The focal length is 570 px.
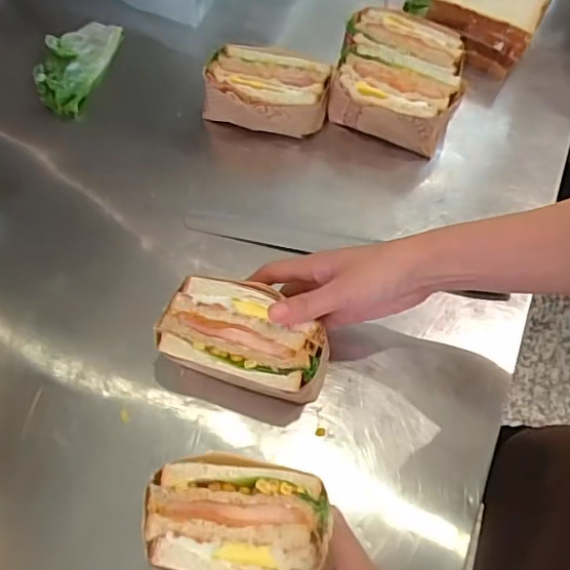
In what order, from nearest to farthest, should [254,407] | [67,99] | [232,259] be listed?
1. [254,407]
2. [232,259]
3. [67,99]

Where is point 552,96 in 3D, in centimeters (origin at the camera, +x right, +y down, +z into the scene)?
(30.9, -21.8, 66.3)

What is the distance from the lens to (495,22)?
64.6cm

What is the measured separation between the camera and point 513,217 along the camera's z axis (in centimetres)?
40.7

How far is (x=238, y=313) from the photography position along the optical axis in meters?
0.447

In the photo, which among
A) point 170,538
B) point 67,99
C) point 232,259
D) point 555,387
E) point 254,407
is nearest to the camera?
point 170,538

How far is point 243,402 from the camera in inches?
18.85

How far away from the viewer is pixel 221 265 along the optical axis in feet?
1.889

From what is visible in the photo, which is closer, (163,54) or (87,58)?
(87,58)

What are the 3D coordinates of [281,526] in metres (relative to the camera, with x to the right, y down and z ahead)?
(-0.002, 0.159, 0.378)

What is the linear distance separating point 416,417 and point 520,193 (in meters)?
0.285

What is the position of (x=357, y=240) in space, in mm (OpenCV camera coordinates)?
(70, -43, 558)

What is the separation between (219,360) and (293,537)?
13.5 cm

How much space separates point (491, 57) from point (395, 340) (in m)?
0.376

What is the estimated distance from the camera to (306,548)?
1.218ft

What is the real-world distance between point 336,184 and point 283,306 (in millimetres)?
220

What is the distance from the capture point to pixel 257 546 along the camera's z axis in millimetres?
371

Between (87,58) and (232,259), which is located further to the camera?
(87,58)

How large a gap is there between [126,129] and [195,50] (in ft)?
0.593

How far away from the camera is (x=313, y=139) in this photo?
629 millimetres

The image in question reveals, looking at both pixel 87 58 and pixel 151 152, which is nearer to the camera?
pixel 151 152

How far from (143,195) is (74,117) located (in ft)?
0.459

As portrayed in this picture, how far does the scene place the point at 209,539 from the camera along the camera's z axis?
14.69 inches
